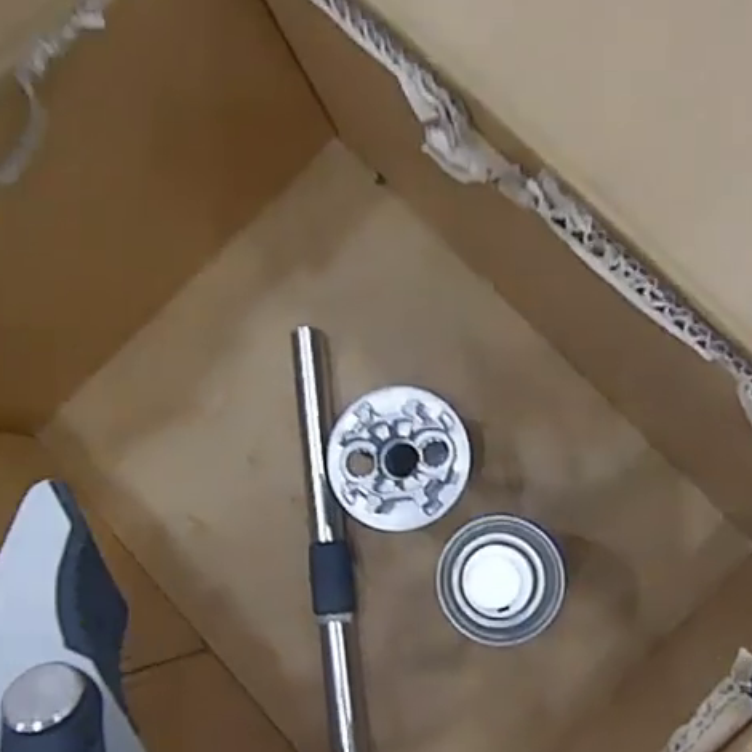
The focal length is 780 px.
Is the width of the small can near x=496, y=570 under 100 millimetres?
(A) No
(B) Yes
(B)

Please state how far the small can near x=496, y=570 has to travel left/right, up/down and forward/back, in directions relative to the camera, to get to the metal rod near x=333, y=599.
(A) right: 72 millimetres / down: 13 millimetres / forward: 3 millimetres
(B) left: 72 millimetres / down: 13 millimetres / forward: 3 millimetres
(B)

